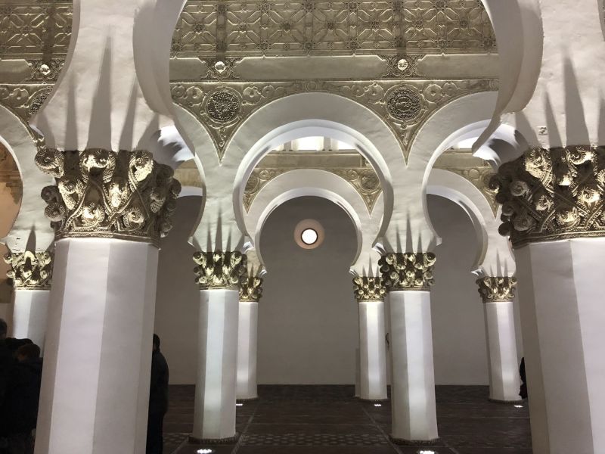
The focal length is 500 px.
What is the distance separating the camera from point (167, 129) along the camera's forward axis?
8.95 feet

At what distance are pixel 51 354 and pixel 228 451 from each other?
3216 millimetres

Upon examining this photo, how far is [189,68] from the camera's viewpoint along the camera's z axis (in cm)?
604

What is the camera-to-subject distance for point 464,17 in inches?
240

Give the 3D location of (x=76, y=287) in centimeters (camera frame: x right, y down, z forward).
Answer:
(-112, 30, 249)

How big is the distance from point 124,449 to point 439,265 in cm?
1084

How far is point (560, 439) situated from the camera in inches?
95.0

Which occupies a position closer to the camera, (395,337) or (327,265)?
(395,337)

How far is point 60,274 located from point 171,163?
0.91 meters

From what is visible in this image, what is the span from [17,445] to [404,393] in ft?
12.0

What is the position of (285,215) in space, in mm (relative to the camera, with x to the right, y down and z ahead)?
(-428, -295, 12648)

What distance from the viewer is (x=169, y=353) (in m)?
11.9

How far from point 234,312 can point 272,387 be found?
6.18 metres

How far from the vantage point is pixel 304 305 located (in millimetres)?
12203

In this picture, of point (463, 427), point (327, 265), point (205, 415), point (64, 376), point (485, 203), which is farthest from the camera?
point (327, 265)

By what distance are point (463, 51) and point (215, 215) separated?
351 cm

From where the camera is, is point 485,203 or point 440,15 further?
point 485,203

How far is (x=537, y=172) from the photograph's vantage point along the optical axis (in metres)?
2.61

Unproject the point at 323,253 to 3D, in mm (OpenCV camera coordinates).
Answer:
(518, 650, 12516)

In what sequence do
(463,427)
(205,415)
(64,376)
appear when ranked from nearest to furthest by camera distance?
1. (64,376)
2. (205,415)
3. (463,427)

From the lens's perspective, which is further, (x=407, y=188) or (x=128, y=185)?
(x=407, y=188)

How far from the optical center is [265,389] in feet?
36.1

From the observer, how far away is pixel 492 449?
527 centimetres
